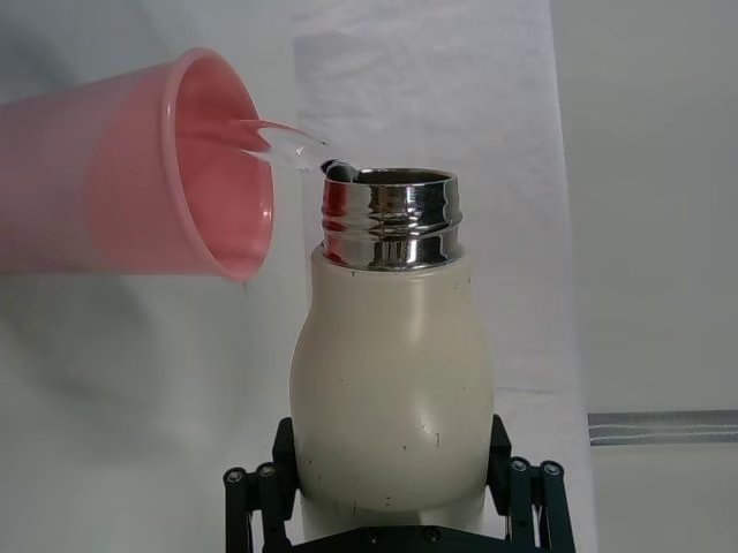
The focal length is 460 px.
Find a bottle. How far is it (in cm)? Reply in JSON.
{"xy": [390, 380], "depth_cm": 12.9}
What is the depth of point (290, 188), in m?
0.470
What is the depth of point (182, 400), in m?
0.249
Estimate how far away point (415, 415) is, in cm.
13.0
